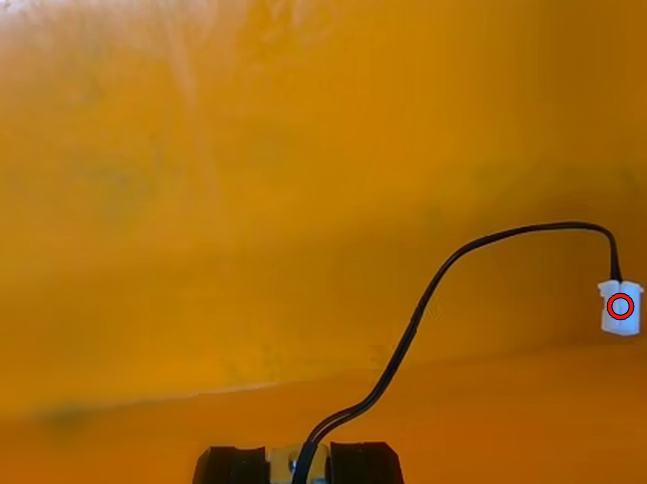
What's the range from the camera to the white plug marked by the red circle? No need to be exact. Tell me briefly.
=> The depth of the white plug marked by the red circle is 20 centimeters.
